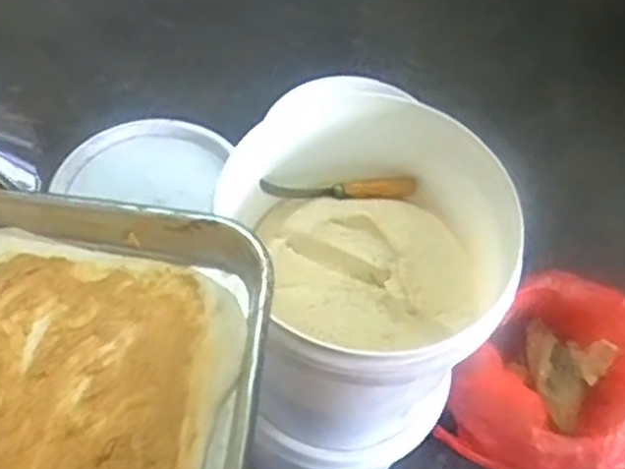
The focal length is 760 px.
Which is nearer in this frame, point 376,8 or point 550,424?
point 550,424

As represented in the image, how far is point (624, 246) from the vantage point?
1421 mm

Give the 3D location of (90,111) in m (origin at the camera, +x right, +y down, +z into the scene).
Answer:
(-0.477, -0.264, 1.642)

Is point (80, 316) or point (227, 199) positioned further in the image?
point (227, 199)

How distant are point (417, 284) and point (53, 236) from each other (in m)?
0.456

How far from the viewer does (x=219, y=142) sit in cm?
117.1

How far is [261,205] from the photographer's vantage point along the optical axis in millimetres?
871

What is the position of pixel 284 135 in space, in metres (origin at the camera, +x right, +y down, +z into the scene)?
(-0.032, -0.113, 0.871)

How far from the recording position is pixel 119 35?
5.794 feet

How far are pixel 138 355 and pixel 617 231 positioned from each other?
126.1cm

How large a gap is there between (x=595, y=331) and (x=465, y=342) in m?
0.580

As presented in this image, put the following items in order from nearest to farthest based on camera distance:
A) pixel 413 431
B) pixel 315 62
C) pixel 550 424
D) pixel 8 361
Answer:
1. pixel 8 361
2. pixel 413 431
3. pixel 550 424
4. pixel 315 62

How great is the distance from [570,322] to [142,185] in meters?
0.707

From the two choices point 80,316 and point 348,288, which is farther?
point 348,288

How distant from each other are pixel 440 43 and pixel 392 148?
127.8 centimetres

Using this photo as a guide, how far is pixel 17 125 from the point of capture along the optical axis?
3.713 ft

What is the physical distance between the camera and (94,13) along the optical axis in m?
1.828

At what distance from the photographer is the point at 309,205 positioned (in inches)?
33.76

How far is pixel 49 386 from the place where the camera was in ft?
1.261

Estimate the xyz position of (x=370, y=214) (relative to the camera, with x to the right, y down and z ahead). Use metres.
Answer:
(0.065, -0.022, 0.846)

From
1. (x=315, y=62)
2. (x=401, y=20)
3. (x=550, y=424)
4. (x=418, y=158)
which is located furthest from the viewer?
(x=401, y=20)

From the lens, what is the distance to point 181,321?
0.406 metres

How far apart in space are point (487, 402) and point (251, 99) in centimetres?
84.9
